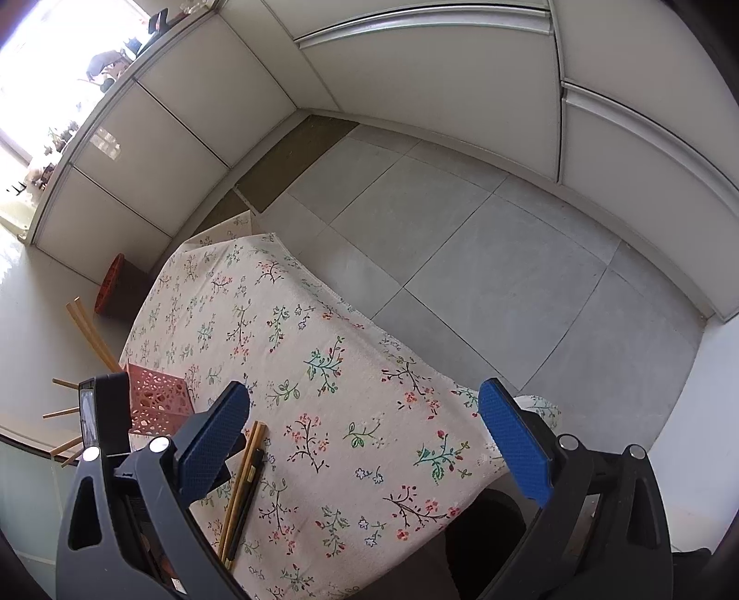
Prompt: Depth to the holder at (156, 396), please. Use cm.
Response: 28.1 cm.

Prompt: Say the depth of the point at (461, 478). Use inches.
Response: 6.8 in.

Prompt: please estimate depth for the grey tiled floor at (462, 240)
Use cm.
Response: 54.4 cm.

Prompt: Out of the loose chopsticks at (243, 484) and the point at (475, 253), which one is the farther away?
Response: The point at (475, 253).

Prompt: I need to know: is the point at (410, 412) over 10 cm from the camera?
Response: Yes.

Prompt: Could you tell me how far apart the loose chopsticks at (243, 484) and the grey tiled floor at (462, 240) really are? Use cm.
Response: 55.0 cm.

